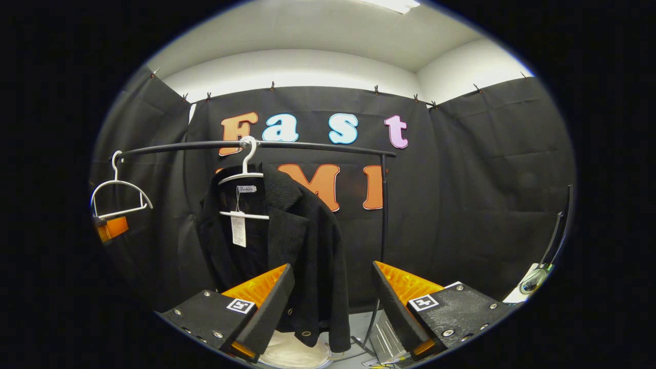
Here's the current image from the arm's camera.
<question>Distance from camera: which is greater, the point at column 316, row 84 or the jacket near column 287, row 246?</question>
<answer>point at column 316, row 84</answer>
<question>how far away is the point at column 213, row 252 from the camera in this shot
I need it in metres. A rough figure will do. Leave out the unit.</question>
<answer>0.31</answer>
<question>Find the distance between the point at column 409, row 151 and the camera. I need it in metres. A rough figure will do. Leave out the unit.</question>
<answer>1.11</answer>
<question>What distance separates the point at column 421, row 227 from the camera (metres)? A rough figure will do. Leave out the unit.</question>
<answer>1.14</answer>
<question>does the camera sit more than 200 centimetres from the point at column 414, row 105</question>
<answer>No</answer>
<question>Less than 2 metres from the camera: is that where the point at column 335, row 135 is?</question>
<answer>Yes</answer>
